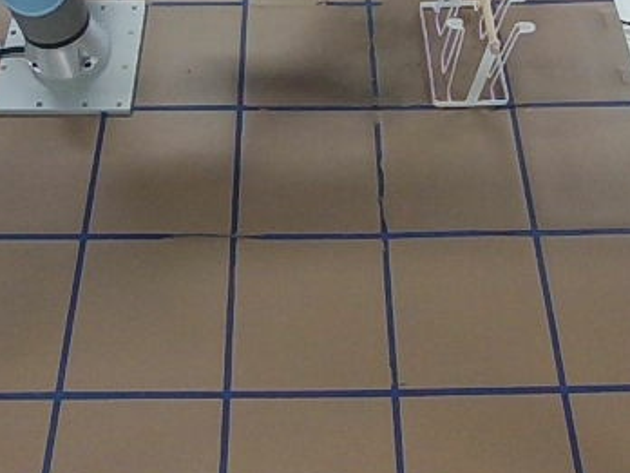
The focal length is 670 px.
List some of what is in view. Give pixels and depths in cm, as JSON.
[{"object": "white wire cup rack", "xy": [467, 46], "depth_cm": 122.7}]
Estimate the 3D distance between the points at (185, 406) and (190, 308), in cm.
13.8
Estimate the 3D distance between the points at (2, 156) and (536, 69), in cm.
95.1
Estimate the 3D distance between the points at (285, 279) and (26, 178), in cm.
46.8
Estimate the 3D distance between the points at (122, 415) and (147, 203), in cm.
32.2
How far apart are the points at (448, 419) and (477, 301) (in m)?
0.17
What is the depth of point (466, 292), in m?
1.01
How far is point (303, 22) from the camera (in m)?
1.27
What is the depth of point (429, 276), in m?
1.03
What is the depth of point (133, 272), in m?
1.04
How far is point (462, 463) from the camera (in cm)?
89.7
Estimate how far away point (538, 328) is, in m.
0.98
